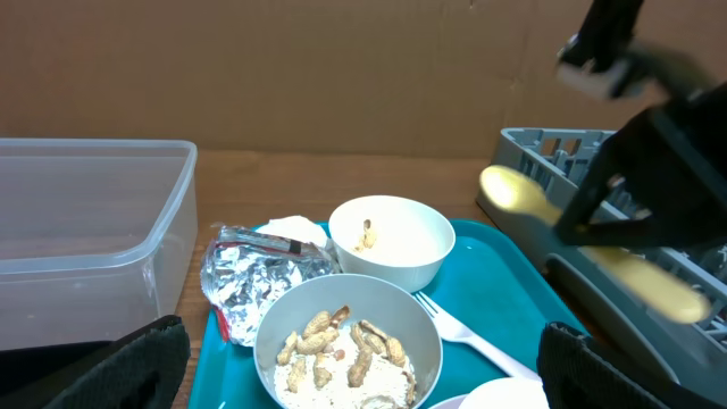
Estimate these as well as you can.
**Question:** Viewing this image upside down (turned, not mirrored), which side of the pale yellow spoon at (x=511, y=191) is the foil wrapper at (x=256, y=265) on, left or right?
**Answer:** right

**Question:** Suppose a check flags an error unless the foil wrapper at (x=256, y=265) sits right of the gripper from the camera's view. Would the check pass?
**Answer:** no

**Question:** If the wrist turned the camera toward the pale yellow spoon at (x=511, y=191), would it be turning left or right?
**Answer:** right

